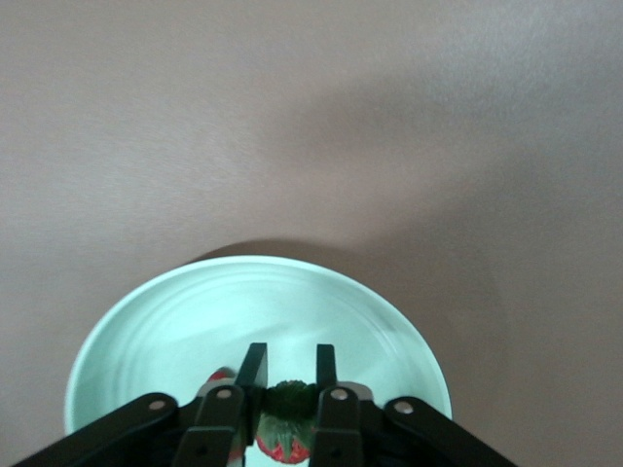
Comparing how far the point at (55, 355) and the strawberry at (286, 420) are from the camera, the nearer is the strawberry at (286, 420).
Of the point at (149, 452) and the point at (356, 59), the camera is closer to the point at (149, 452).
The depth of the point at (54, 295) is 204 mm.
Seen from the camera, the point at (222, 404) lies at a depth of 112 mm.
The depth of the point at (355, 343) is 204 mm.
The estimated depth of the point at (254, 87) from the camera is 180 mm.
